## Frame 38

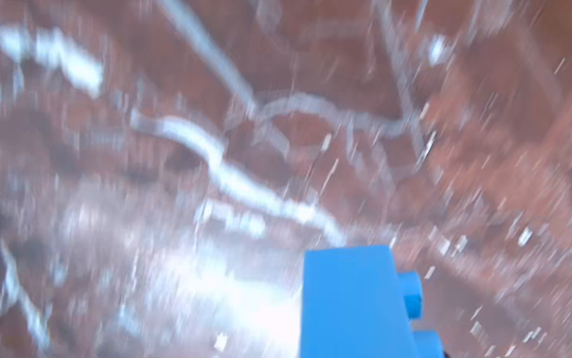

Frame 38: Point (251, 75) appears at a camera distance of 0.217 metres.
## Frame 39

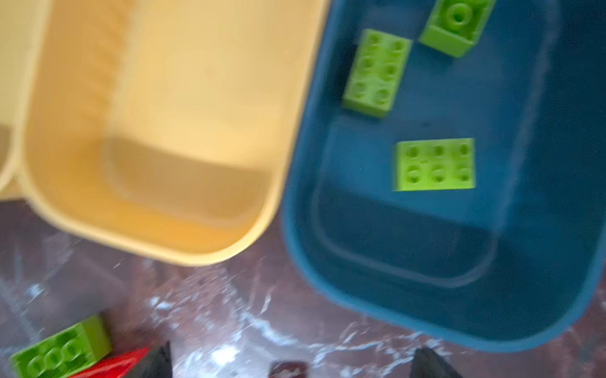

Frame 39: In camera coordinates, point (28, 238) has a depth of 0.233 metres.
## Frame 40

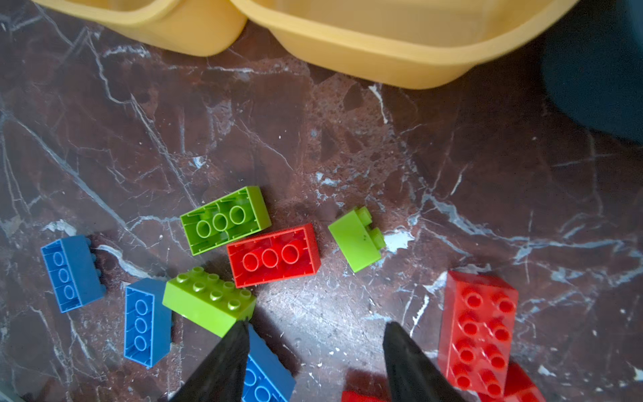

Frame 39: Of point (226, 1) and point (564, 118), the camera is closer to point (564, 118).
